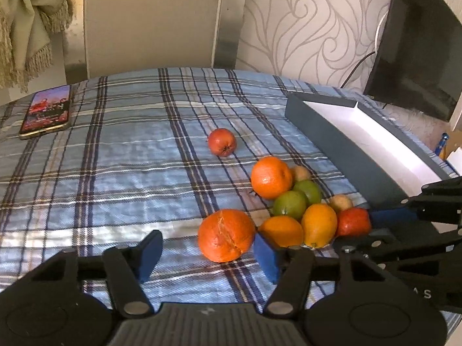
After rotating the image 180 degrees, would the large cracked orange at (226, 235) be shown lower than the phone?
No.
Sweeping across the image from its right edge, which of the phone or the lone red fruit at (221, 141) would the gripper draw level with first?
The lone red fruit.
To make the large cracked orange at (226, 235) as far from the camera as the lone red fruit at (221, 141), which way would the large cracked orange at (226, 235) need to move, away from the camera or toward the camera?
Away from the camera.
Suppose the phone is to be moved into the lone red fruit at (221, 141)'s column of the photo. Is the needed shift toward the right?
Yes.
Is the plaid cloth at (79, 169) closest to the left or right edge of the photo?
Left.
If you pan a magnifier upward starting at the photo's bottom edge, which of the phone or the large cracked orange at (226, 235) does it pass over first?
The large cracked orange.
